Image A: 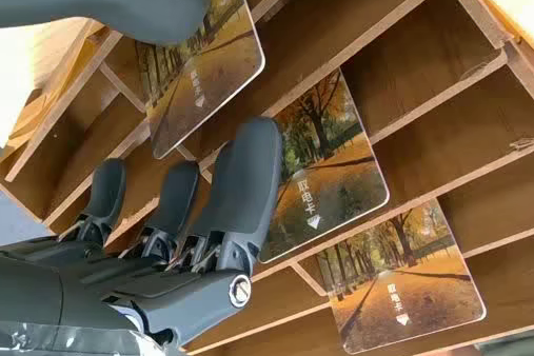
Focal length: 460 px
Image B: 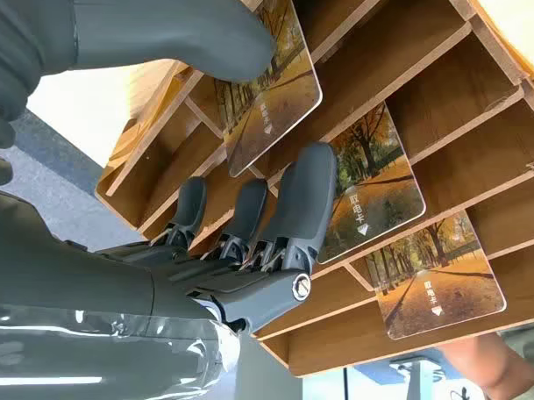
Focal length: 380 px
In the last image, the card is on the right.
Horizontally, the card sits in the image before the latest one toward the right.
